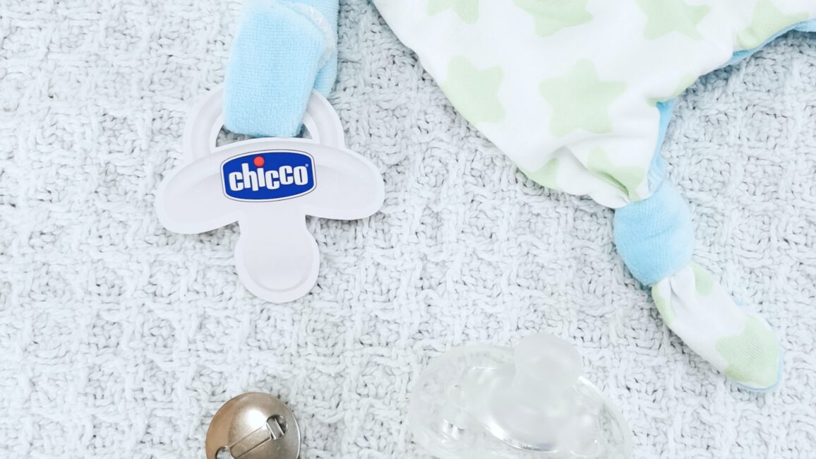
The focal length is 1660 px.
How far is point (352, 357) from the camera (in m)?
0.353
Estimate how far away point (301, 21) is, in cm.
34.4
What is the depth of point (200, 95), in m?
0.356
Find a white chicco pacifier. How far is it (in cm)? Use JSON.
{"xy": [267, 193], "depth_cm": 34.5}
